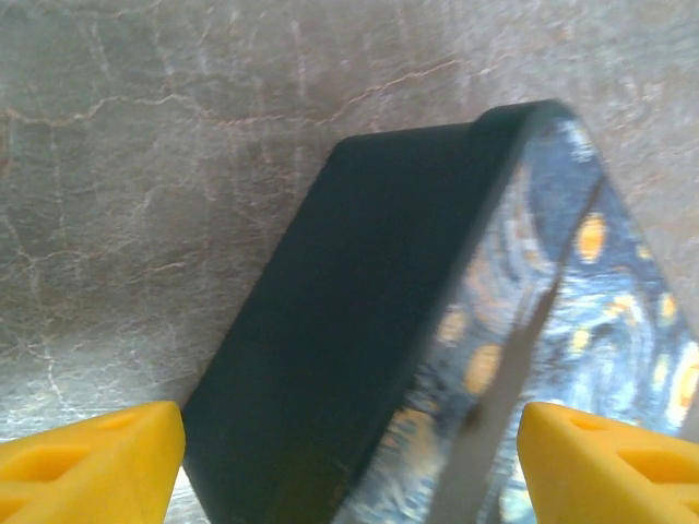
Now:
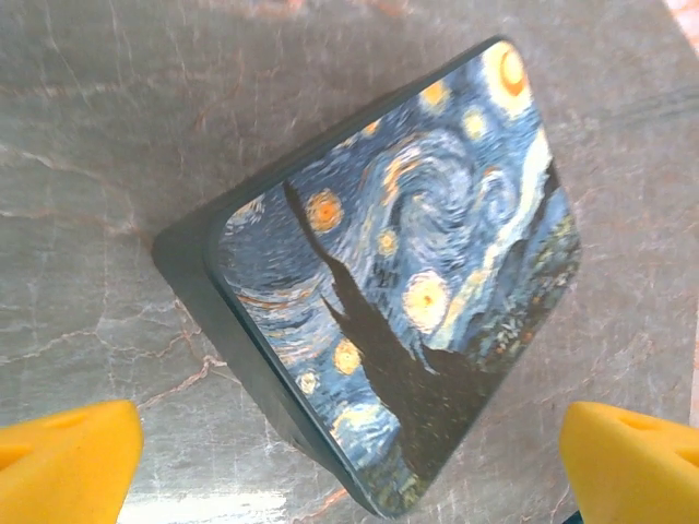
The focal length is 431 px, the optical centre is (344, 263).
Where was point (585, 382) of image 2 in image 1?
hidden
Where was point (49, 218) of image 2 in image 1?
out of view
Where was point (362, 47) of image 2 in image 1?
[283, 30]
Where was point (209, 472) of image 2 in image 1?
out of view
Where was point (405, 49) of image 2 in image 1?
[369, 21]
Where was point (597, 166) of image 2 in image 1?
[651, 151]
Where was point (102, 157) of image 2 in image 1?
out of view
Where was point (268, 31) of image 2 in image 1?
[66, 26]
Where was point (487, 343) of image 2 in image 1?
out of view
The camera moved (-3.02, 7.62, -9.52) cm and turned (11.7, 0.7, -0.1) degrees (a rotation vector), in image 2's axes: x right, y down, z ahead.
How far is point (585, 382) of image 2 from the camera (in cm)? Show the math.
Same point in image 1: hidden, so can't triangulate
Depth: about 39.1 cm
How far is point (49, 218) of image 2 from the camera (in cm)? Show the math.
Same point in image 1: out of view, so can't triangulate
Depth: about 15.3 cm
